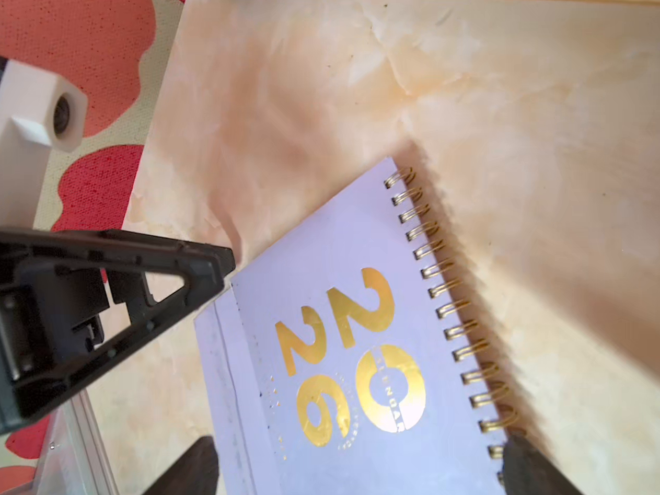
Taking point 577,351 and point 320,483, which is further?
point 320,483

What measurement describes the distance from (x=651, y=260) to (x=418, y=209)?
0.272ft

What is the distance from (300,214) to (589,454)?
0.547 ft

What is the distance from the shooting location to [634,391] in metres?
0.11

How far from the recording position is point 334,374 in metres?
0.18

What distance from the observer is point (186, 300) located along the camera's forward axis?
168mm

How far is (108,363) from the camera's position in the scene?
0.514 ft

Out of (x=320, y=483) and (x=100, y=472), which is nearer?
(x=320, y=483)

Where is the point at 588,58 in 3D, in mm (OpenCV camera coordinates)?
(93, -63, 121)

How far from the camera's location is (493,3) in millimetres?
142

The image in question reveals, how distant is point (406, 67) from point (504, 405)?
0.14 m

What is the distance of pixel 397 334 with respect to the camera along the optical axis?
154 mm

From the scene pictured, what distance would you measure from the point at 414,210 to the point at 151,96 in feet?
1.20

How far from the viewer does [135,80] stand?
388mm

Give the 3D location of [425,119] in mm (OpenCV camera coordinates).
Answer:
(44, -54, 158)

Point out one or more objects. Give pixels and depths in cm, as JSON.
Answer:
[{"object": "lilac cover", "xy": [369, 486], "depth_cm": 16.2}]

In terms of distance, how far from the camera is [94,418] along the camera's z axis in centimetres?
42.9

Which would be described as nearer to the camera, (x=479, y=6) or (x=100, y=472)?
(x=479, y=6)
